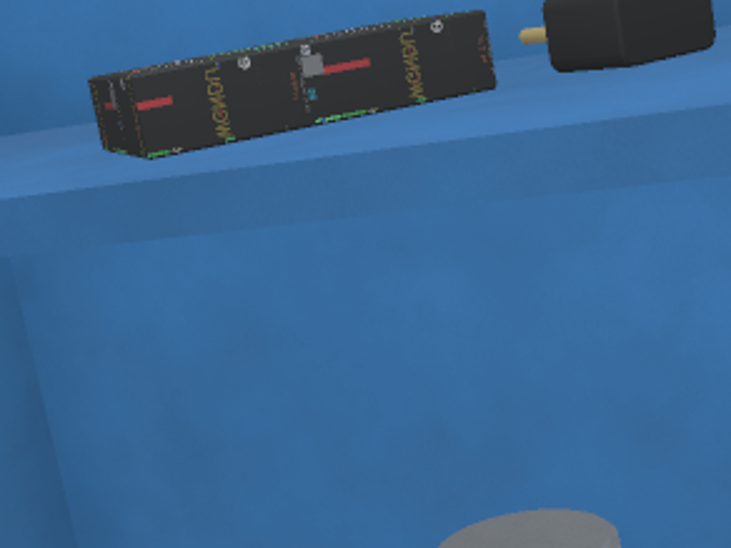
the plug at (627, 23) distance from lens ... 40.9 centimeters
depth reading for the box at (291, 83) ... 40.2 centimeters
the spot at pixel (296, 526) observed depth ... 63.8 centimeters
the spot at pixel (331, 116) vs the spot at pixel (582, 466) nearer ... the spot at pixel (331, 116)
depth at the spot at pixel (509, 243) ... 56.9 centimeters
